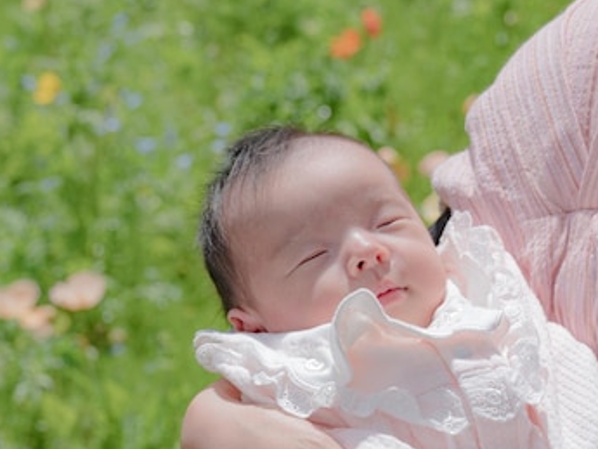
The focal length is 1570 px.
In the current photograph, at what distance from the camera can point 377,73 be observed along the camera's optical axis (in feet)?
11.1

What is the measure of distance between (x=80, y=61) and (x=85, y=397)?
1.19 metres

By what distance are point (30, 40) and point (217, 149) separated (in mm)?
903

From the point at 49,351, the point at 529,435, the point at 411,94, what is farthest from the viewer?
the point at 411,94

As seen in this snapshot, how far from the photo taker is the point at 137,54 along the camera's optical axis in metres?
3.91

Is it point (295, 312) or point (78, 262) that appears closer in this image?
point (295, 312)

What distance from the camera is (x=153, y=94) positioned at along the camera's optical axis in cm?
371

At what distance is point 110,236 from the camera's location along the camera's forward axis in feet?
10.4

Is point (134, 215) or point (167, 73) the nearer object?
point (134, 215)

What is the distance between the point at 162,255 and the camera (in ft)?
10.5

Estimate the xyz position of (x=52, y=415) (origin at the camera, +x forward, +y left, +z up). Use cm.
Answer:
(270, 42, -33)

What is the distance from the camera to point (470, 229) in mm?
1865

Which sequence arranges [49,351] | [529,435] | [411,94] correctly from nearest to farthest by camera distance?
[529,435] → [49,351] → [411,94]

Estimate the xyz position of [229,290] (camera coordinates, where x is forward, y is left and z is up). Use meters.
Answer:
(1.93, 0.08, -0.08)

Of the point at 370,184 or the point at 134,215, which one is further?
the point at 134,215

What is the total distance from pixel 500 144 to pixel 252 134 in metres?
0.32

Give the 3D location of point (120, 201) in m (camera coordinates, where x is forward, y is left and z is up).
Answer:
(3.28, 0.37, 0.05)

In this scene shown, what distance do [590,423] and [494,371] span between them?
12 cm

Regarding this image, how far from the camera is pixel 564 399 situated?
1668mm

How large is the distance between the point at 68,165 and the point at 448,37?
95 cm

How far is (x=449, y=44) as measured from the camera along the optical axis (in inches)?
143

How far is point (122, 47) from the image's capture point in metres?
3.92

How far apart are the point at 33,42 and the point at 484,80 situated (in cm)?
130
